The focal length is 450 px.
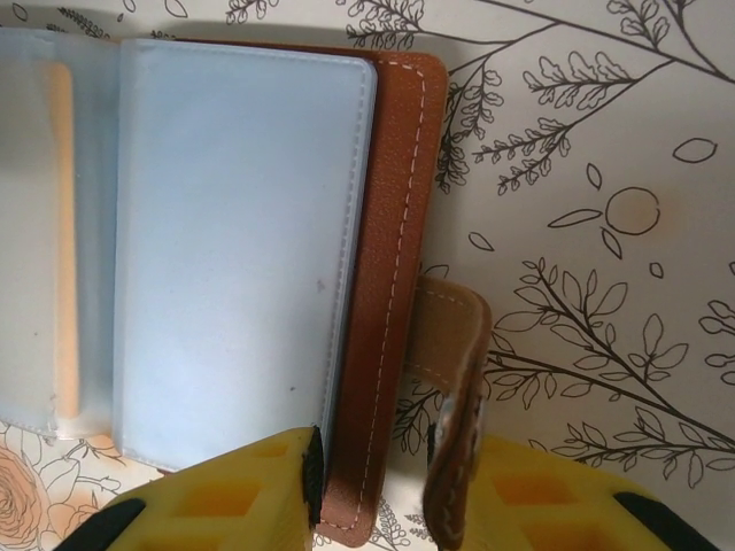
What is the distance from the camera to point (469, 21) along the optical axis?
8.5cm

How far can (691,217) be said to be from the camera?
0.079 m

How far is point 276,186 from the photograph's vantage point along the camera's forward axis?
89mm

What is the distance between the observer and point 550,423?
9.2 centimetres

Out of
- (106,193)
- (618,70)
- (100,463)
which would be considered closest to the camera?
(618,70)

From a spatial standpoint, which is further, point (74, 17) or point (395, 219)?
point (74, 17)

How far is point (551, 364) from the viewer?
0.297 ft

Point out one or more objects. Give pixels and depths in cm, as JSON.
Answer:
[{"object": "orange tint", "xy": [63, 230], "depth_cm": 10.7}]

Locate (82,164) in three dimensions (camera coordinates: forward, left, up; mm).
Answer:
(103, 67, 26)

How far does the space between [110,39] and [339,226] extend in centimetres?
7.8

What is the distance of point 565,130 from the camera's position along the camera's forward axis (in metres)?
0.083

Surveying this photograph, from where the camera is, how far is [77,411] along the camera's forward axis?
0.115m

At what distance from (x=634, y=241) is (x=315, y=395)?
69mm

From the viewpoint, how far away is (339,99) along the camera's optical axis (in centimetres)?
8.3

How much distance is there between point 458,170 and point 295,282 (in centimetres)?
4.0

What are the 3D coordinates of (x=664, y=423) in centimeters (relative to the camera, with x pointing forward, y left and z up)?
(8.6, -5.7, -2.9)

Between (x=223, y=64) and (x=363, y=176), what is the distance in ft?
0.119

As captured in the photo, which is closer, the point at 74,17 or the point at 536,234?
the point at 536,234
